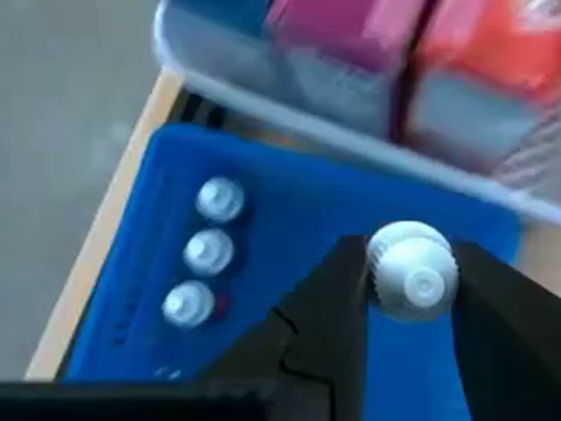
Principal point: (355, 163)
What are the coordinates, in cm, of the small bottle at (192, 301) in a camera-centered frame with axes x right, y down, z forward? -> (-6.6, 5.6, 23.1)
